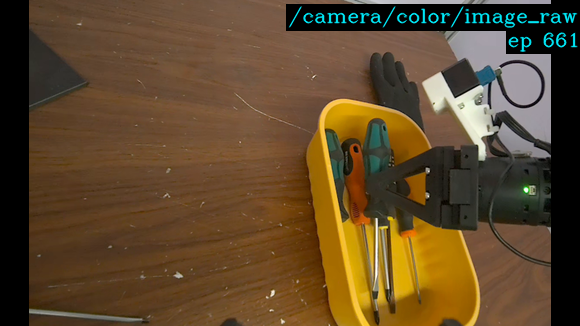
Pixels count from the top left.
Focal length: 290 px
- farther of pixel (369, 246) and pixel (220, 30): Pixel (220, 30)
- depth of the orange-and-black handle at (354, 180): 0.339 m
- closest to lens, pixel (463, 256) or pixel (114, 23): Pixel (463, 256)
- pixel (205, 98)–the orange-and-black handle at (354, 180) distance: 0.192 m
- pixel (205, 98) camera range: 0.343 m
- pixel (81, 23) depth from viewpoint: 0.330 m
